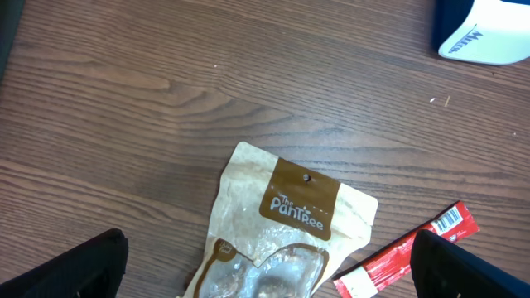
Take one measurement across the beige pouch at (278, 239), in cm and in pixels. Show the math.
Physical size ≈ 13.5 cm
Opposite edges: (210, 218), (342, 260)
Size in the image = sqrt((342 - 210)^2 + (260 - 218)^2) = 139 px
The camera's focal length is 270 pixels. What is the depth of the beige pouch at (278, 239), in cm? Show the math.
Distance = focal length * physical size / size in the image = 270 * 13.5 / 139 = 26.2 cm
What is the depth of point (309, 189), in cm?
26.8
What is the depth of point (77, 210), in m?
0.271
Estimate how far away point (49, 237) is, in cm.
26.8
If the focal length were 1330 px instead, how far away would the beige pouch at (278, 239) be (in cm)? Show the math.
Distance = focal length * physical size / size in the image = 1330 * 13.5 / 139 = 129.2 cm
